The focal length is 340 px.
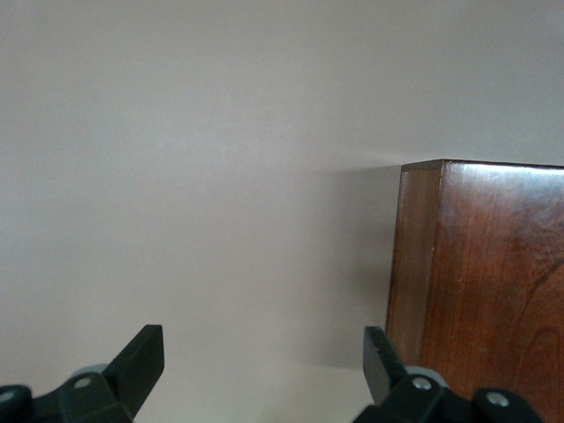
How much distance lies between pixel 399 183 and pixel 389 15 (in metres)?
0.300

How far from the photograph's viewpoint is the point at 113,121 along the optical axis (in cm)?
67.2

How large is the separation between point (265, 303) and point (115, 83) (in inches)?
20.70

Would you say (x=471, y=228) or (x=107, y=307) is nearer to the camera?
(x=471, y=228)

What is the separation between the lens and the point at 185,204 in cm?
67.7

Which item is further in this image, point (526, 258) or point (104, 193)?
point (104, 193)

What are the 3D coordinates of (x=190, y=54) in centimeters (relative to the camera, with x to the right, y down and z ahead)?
(-17.8, -30.6, 64.4)

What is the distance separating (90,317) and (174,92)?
19.81 inches

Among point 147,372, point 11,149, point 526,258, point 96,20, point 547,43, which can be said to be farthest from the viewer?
point 11,149

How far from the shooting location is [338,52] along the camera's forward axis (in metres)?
0.618

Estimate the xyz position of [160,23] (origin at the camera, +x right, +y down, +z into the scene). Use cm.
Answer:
(-23.5, -36.5, 64.3)

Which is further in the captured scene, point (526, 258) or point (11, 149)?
point (11, 149)

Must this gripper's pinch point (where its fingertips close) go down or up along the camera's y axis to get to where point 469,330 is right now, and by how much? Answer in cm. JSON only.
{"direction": "down", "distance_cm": 8.8}

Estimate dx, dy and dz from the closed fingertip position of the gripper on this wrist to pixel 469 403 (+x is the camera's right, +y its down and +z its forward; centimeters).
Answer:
(6.6, -0.5, -6.2)

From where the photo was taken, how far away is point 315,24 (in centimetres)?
61.6

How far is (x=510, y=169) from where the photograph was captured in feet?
1.358

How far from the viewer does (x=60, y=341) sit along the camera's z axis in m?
0.736

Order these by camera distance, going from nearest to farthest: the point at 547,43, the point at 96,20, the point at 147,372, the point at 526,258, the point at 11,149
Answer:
the point at 147,372 < the point at 526,258 < the point at 547,43 < the point at 96,20 < the point at 11,149

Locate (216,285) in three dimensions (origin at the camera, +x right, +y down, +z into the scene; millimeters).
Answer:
(-138, 141, 689)

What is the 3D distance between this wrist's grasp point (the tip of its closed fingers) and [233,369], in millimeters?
607

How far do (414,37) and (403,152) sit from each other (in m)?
0.202

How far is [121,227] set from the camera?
2.281 feet

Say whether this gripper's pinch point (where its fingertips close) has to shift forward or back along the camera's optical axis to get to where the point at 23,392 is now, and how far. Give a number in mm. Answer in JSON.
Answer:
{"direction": "back", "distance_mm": 67}

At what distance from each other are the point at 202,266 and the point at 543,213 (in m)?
0.565

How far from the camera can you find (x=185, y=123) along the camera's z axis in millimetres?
660

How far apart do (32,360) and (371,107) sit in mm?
892

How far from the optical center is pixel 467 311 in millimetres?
437
